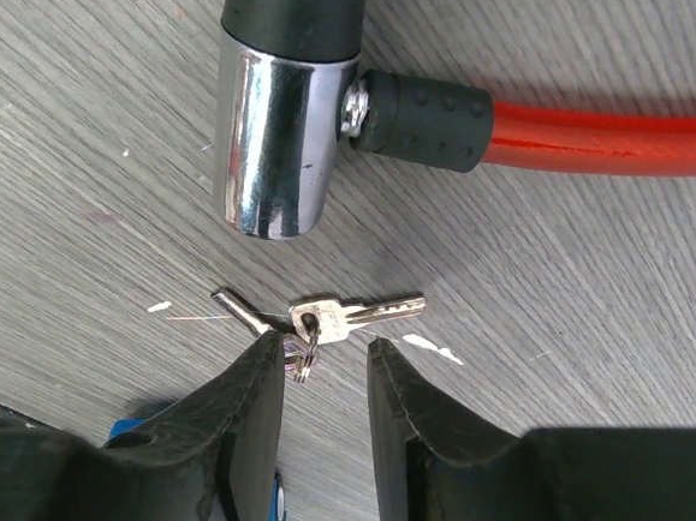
(1) Relative to where the small key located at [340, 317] is, is the chrome cylinder farther from the lens or closer to it?
(A) farther (B) closer
Solution: B
(2) Is the chrome cylinder too wide for gripper fingers that max out at 4 cm?
(A) Yes (B) No
Solution: B
(3) Toward the chrome cylinder in the image: is the small key moved up or down?
(A) down (B) up
Solution: B
